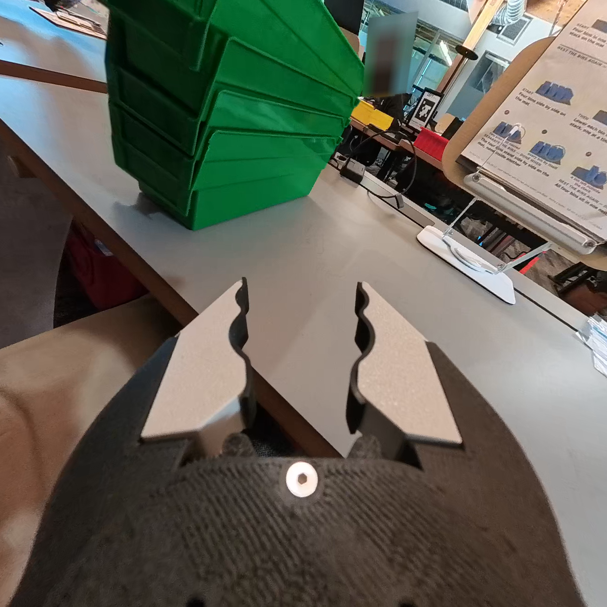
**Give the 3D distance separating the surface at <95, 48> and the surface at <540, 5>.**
7624mm

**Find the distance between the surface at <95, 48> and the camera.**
531mm

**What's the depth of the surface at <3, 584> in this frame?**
144mm

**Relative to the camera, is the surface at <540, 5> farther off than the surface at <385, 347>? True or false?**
true

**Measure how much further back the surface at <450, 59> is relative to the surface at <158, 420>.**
4924mm

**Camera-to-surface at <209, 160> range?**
213mm

